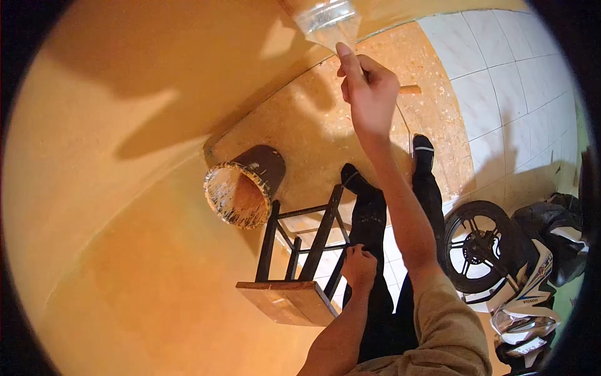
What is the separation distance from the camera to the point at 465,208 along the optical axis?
2.642ft

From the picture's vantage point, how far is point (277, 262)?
1174 millimetres

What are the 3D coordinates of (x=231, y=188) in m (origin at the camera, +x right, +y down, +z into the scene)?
(-0.315, -0.029, 0.848)

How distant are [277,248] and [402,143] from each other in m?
0.945

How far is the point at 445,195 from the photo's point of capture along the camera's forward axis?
771 millimetres

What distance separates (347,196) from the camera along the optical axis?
92.1 centimetres

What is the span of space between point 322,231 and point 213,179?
1.573 ft

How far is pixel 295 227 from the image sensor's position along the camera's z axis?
1120 mm

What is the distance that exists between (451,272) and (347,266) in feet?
2.348

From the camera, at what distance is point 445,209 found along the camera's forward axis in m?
0.811

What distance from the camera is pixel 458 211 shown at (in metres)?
0.815

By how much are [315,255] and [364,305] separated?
0.284 meters

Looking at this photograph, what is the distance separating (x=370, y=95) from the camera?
0.589 feet

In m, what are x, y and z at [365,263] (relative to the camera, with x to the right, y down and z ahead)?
(0.167, 0.173, 0.451)

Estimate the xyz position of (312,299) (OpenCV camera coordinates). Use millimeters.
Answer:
(37, 310, 518)

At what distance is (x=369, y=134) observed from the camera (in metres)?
0.208
